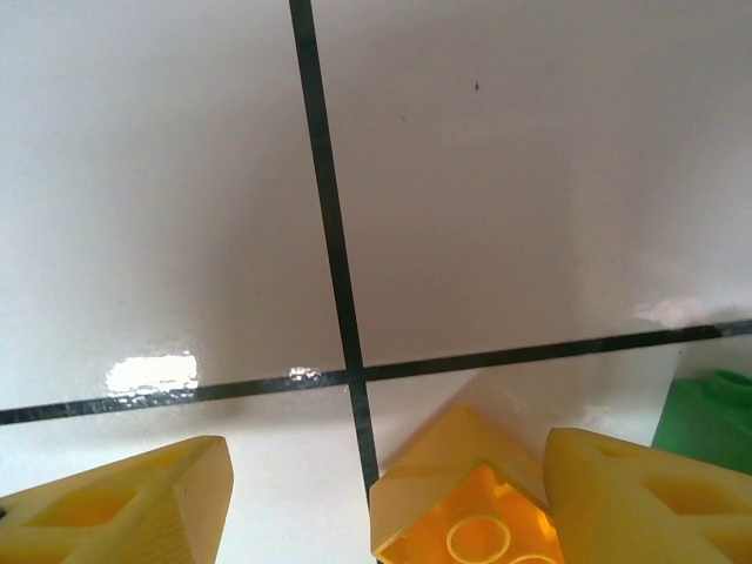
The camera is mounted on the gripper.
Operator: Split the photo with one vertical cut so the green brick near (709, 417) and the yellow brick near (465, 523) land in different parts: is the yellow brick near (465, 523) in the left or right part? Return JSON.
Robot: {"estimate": "left"}
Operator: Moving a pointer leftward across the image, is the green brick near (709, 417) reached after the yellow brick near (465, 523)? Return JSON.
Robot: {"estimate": "no"}
